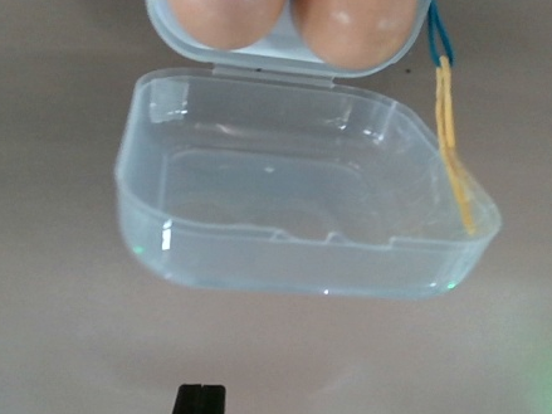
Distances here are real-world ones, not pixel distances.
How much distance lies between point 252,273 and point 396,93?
0.130m

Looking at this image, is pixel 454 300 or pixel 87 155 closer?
pixel 87 155

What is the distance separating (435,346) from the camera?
0.406 meters

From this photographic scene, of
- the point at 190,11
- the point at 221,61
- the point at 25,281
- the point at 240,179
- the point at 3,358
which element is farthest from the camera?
the point at 3,358

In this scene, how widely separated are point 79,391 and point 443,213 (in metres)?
0.326

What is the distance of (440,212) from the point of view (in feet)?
0.703

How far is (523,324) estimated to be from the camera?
0.400m

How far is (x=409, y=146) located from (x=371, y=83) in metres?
0.036

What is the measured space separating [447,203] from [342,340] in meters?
0.199

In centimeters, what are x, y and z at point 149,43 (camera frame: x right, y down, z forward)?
(-5.6, -7.1, 21.1)

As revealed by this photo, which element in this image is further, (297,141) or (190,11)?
(297,141)

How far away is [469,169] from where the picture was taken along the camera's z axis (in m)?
0.286

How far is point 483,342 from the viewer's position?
412 millimetres

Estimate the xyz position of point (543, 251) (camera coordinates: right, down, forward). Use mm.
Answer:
(179, 30, 342)

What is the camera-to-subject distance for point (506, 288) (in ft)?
1.196

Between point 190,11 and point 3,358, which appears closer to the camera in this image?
point 190,11

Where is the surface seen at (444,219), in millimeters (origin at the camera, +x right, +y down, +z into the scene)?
(70, 5, 211)

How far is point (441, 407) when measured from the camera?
0.482 meters

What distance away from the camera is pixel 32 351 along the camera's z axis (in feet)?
1.117

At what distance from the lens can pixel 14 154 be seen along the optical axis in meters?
0.234

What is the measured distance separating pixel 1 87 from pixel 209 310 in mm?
194

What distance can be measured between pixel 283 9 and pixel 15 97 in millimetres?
130

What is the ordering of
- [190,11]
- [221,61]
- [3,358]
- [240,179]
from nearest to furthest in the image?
[190,11]
[221,61]
[240,179]
[3,358]
